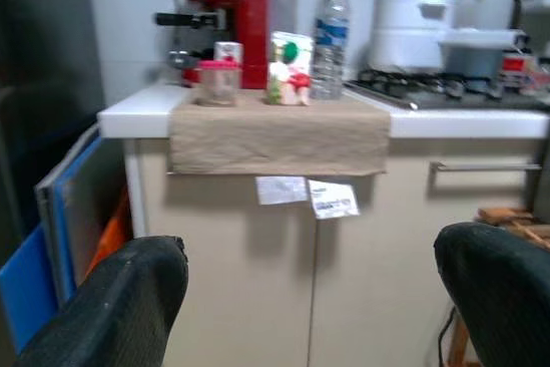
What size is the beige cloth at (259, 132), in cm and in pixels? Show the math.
Real size ≈ 31.4 cm
Endpoints: (170, 131), (388, 134)
Size in the image = √((388 − 170)² + (134 − 131)²) = 218 px
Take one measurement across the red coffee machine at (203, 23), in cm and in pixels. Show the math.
Real size ≈ 24.2 cm
Endpoints: (157, 23), (267, 24)
Size in the image = √((267 − 157)² + (24 − 23)²) = 110 px
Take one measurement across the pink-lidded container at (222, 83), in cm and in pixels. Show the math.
Real size ≈ 5.9 cm
Endpoints: (201, 82), (240, 84)
Size in the image = √((240 − 201)² + (84 − 82)²) = 39 px
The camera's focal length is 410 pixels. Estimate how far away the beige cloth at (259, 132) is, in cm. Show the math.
Distance = focal length × real size / size in the image = 410 × 31.4 / 218 = 59.1 cm
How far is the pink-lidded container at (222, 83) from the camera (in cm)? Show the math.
Distance = focal length × real size / size in the image = 410 × 5.9 / 39 = 62.0 cm
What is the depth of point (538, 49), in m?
1.047
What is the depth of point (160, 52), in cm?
98.2
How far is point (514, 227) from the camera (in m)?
0.647
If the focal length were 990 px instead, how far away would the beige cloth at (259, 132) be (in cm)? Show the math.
Distance = focal length × real size / size in the image = 990 × 31.4 / 218 = 142.6 cm
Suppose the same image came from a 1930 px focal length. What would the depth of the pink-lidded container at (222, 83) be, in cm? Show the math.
Distance = focal length × real size / size in the image = 1930 × 5.9 / 39 = 292.0 cm
